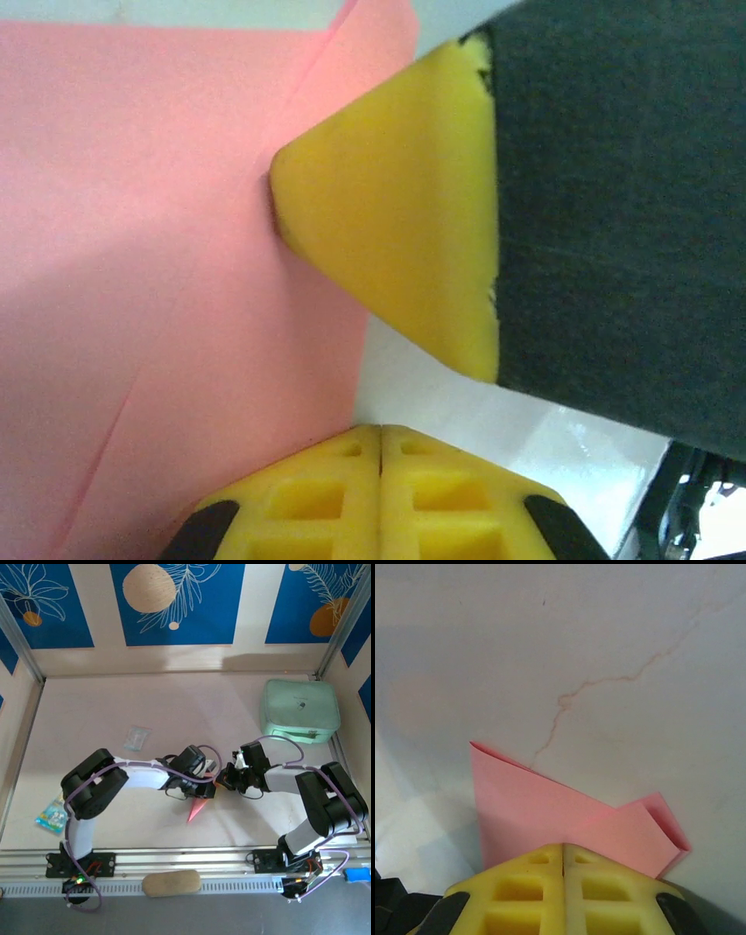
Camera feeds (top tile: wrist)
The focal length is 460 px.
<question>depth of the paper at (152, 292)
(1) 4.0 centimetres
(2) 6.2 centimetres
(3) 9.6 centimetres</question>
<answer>2</answer>
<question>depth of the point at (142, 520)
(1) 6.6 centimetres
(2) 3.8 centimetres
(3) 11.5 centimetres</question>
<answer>1</answer>
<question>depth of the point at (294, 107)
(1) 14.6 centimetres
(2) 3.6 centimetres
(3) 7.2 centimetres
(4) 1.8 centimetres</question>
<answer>3</answer>
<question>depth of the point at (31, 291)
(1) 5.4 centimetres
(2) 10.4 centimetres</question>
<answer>1</answer>
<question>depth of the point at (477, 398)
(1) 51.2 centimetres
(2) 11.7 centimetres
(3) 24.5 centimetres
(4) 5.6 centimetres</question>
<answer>2</answer>
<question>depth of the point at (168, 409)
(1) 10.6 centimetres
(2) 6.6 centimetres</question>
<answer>2</answer>
